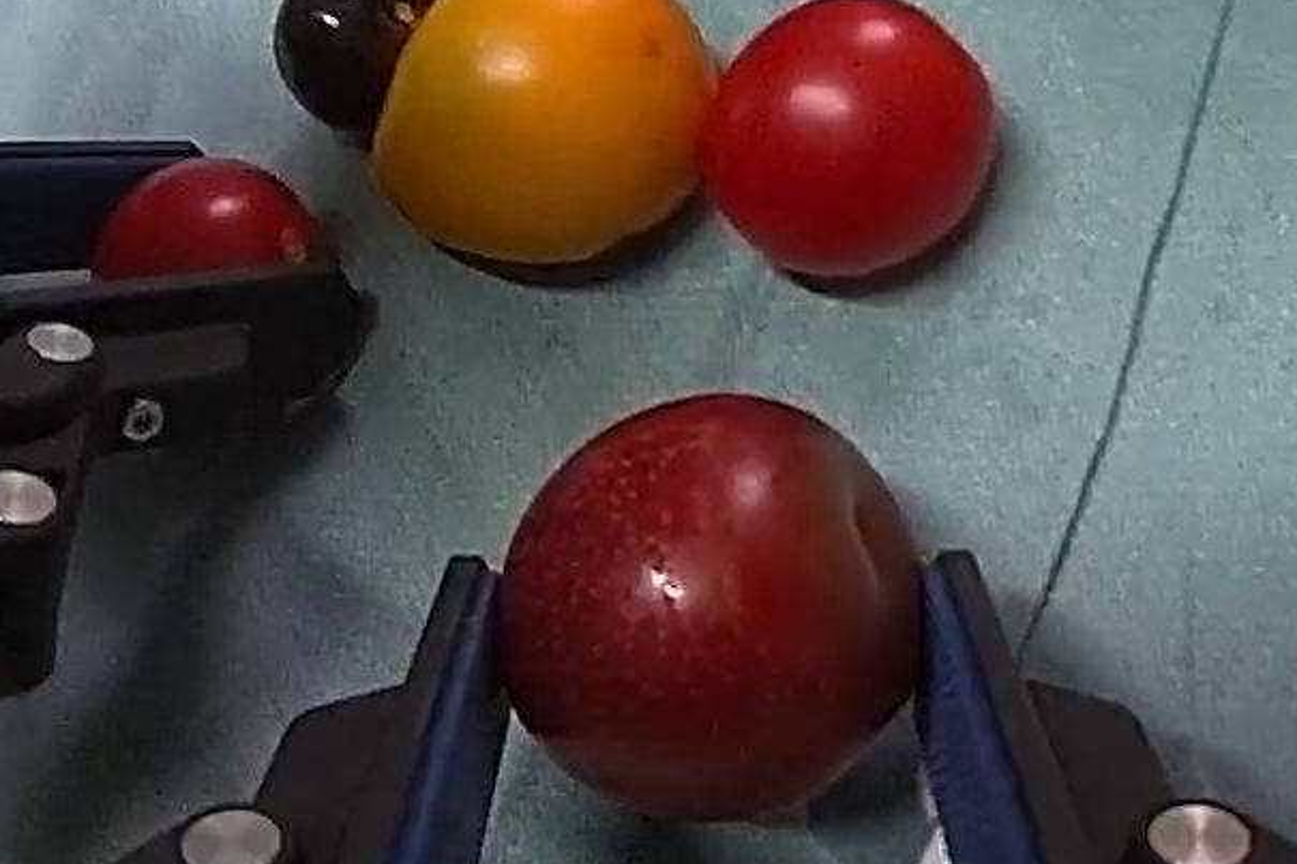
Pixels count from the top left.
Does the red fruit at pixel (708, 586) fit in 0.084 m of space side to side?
yes
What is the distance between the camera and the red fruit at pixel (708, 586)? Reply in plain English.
The red fruit at pixel (708, 586) sits about 0.102 m away.
